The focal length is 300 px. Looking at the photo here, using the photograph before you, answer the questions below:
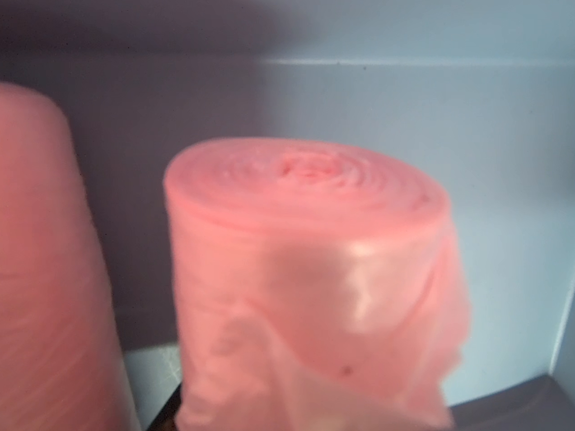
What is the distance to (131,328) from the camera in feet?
0.311

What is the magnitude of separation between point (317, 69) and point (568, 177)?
0.121m

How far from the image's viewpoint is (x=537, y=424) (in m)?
0.163

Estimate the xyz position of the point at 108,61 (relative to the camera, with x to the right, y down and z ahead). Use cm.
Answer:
(-4.6, -3.7, 7.7)

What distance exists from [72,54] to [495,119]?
136 mm

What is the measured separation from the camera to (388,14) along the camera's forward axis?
0.067m

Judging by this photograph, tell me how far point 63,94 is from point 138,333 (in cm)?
6.8

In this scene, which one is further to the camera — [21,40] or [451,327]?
[451,327]

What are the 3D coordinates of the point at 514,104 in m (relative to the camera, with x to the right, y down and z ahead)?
(0.084, -0.039, 0.115)

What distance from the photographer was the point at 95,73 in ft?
0.250

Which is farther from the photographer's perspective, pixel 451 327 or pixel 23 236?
pixel 451 327

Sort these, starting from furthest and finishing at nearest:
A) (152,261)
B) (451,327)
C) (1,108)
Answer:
(451,327) > (152,261) > (1,108)

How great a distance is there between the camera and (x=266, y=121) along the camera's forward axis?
91mm

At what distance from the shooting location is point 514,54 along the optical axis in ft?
0.338

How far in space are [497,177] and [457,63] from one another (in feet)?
0.150

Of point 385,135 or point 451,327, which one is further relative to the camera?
point 451,327

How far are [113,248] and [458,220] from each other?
123mm

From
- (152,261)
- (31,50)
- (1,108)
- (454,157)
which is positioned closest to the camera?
(1,108)

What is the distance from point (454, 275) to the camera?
0.128m

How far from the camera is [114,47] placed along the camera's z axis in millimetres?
73

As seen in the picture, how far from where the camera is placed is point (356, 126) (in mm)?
99

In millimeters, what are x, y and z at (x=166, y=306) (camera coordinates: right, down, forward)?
(-39, 27, 96)

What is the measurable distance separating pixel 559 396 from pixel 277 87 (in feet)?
0.677
